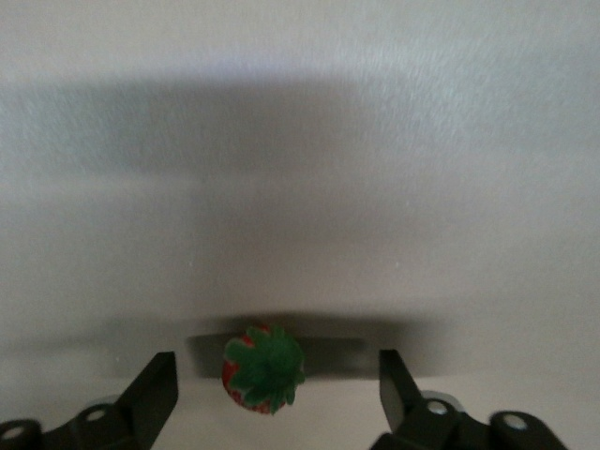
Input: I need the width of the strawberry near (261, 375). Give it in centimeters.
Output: 3.1 cm
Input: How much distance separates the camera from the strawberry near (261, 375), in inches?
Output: 5.3 in
